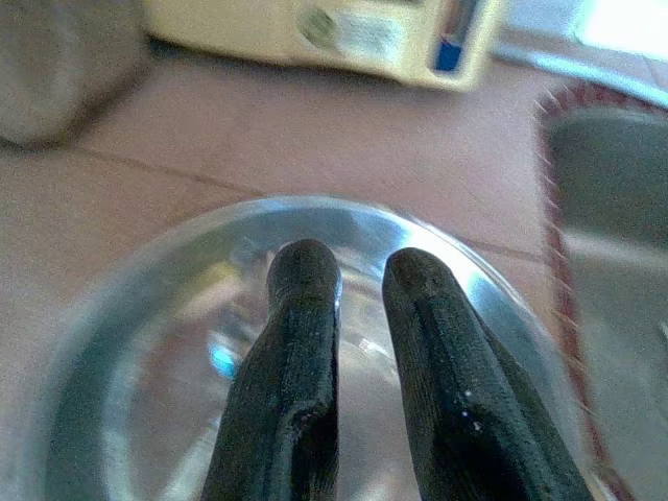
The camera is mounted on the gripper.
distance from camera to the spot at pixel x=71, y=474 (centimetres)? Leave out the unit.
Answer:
13.5
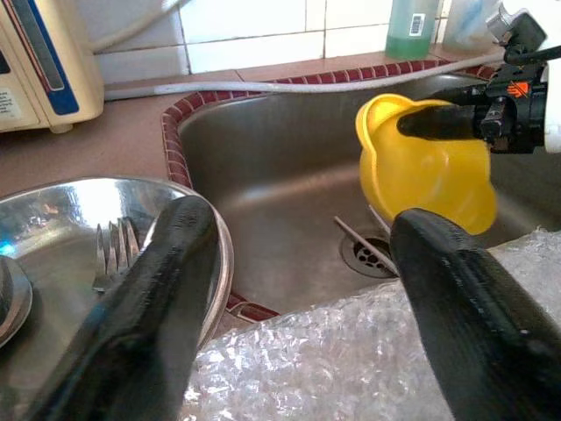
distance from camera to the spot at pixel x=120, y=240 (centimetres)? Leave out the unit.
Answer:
21.0
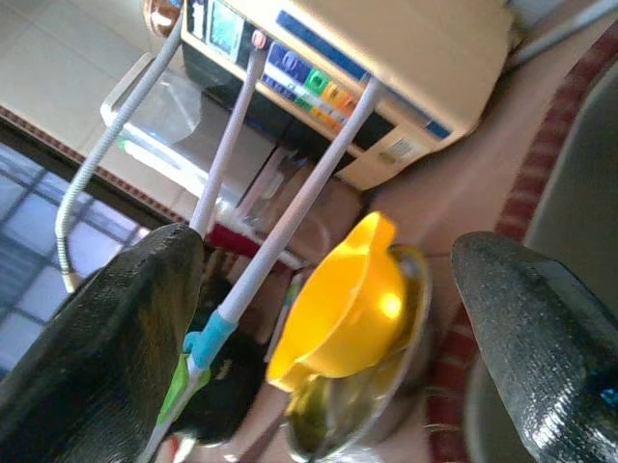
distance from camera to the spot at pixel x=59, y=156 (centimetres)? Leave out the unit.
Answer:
90.0
